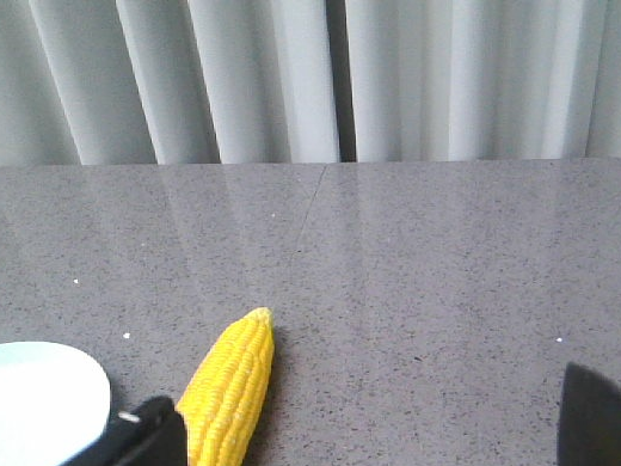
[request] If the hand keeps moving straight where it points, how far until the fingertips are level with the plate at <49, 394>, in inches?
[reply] Close to 10.1 in.
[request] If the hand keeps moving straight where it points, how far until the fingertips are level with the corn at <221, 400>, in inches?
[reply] Close to 7.7 in.
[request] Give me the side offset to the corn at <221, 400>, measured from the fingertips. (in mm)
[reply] Approximately 87 mm left.
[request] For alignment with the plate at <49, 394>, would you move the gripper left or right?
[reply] Going by the photo, left.
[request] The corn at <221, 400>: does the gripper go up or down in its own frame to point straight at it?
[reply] Shift down.
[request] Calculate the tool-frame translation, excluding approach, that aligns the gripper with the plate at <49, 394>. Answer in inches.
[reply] Shift 8.8 in left and 6.0 in down.
